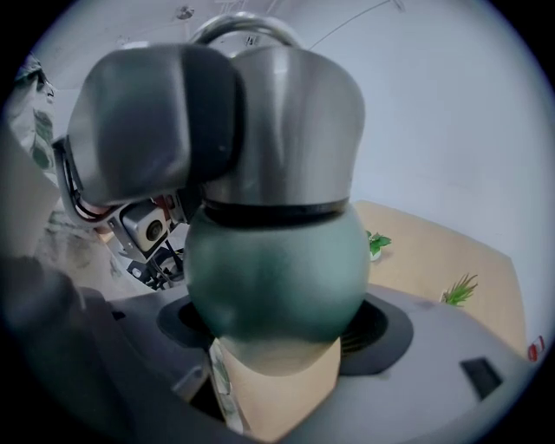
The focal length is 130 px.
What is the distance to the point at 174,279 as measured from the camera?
1.363m

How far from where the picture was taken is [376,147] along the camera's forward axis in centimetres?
68.4

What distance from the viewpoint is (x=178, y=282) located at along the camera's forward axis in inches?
53.59

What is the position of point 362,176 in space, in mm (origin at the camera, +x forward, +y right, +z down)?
(855, 636, -318)

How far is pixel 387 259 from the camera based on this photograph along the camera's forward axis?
0.366 meters

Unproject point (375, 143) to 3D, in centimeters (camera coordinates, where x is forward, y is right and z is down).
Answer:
(67.7, 65.0, -50.1)

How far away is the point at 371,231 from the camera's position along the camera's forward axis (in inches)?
20.55

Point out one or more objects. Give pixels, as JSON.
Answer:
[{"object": "travel cup", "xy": [278, 268]}]

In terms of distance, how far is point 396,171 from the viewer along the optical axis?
621mm

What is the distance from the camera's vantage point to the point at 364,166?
81.3cm

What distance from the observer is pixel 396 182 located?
64.4 centimetres
